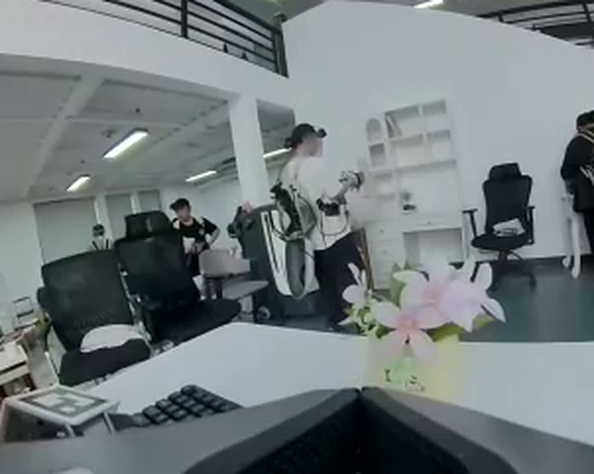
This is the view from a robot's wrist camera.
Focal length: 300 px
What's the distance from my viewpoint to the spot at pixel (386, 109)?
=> It's 115in away.
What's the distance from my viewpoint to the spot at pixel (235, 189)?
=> It's 256in away.
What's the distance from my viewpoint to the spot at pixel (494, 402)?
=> It's 10in away.
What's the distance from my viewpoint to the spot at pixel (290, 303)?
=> It's 100in away.
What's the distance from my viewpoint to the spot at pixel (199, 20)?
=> It's 112in away.
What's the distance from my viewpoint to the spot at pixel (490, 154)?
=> It's 95in away.
